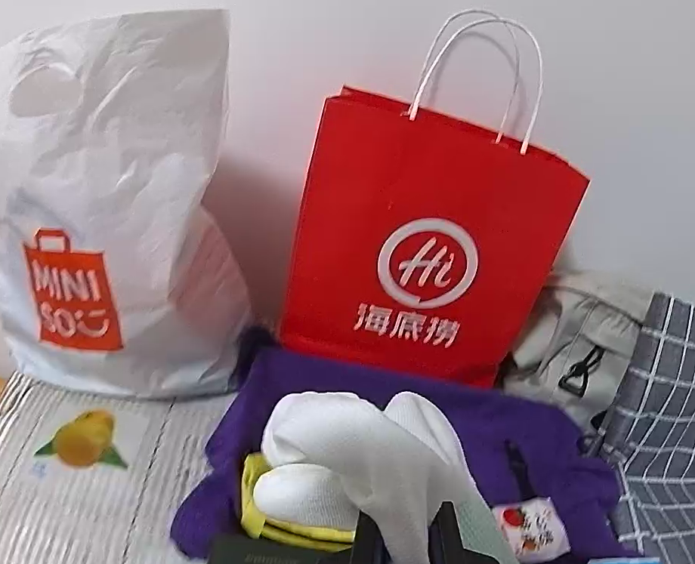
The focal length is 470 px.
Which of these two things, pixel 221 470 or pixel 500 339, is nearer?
pixel 221 470

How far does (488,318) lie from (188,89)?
12.68 inches

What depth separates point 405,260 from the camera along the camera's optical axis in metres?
0.394

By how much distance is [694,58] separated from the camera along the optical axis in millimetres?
393

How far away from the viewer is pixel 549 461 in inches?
16.23

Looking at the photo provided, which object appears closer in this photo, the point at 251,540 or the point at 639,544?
the point at 251,540

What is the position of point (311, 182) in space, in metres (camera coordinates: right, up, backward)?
(-0.029, 0.080, -0.366)

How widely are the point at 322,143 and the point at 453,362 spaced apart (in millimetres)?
246

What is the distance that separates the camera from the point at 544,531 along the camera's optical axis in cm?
32.9

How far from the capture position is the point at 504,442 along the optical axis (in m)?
0.438

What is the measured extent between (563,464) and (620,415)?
7.9 cm

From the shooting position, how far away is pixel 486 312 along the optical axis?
0.420 metres

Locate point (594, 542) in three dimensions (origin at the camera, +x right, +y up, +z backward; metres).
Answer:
(0.215, -0.218, -0.314)

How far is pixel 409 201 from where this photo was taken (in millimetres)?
369

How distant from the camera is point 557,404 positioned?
0.462 metres

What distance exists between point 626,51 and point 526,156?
0.229 m

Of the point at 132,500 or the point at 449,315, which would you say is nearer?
the point at 132,500

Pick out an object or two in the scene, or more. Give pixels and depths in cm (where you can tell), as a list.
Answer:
- pale green cuff (491, 545)
- white Miniso bag (110, 214): 27.6 cm
- fruit-print tablecloth (35, 553): 24.4 cm
